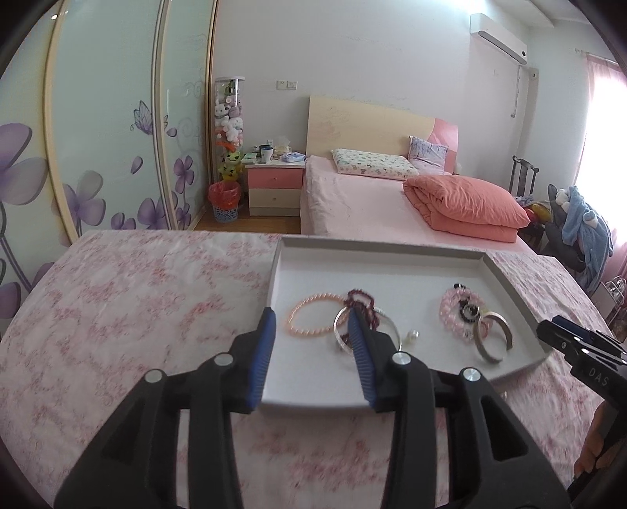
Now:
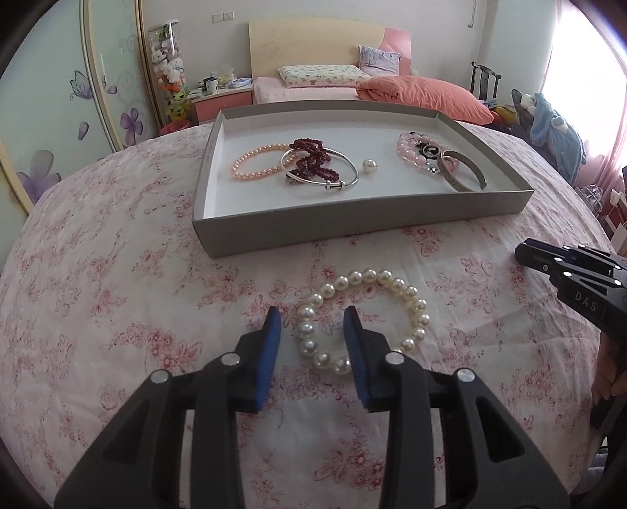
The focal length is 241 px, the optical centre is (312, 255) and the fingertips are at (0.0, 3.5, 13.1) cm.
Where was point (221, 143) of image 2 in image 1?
[278, 277]
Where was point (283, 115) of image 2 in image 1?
[340, 253]
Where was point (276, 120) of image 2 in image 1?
[332, 257]
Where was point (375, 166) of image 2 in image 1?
[417, 337]
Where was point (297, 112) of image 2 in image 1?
[353, 252]
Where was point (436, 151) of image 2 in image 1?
[475, 311]
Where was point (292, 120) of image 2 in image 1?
[347, 258]
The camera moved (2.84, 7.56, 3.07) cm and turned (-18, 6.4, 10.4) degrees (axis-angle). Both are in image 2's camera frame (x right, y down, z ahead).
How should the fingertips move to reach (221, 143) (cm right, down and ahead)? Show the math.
Same point in image 1: (278, 277)
Lens distortion: too large to triangulate
Depth ≈ 23.8 cm
Right of the camera ≈ -10.3 cm
Down from the camera ≈ -12.6 cm
From the fingertips = (right, down, depth) - fingertips = (-10.3, -12.6, 23.8) - (0.0, 3.5, 13.1) = (-10.3, -16.1, 10.7) cm
Between the fingers? no
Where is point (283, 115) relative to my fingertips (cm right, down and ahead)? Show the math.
Same point in image 1: (340, 253)
Lens distortion: too large to triangulate
Depth ≈ 26.7 cm
Right of the camera ≈ -3.6 cm
Down from the camera ≈ -17.8 cm
From the fingertips = (right, down, depth) - fingertips = (-3.6, -17.8, 26.7) - (0.0, 3.5, 13.1) = (-3.6, -21.3, 13.6) cm
Between the fingers? no
